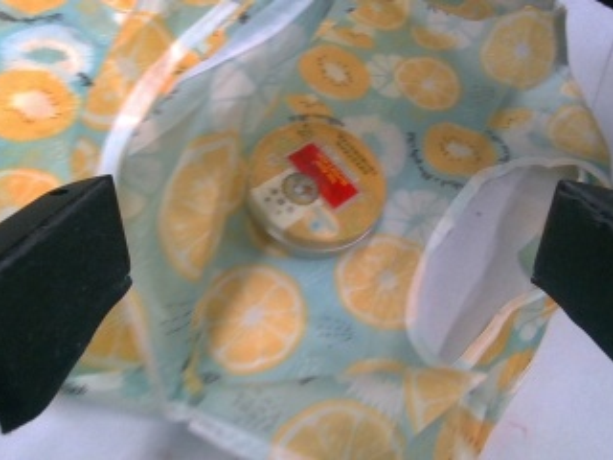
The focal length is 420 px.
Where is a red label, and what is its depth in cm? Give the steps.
Position in the image: (309, 158)
Endpoints: (298, 150), (347, 199)
Size in the image = √((347 - 298)² + (199 - 150)²) = 69 px
Actual size ≈ 3.6 cm
Distance = focal length × actual size / size in the image = 420 × 3.6 / 69 = 21.9 cm
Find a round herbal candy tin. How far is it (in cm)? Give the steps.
Position in the image: (315, 200)
Endpoints: (249, 187), (384, 187)
Size in the image = 384 - 249 = 135 px
Actual size ≈ 6.7 cm
Distance = focal length × actual size / size in the image = 420 × 6.7 / 135 = 20.8 cm
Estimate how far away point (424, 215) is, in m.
0.23
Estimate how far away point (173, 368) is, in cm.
14.1
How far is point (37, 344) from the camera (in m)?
0.06
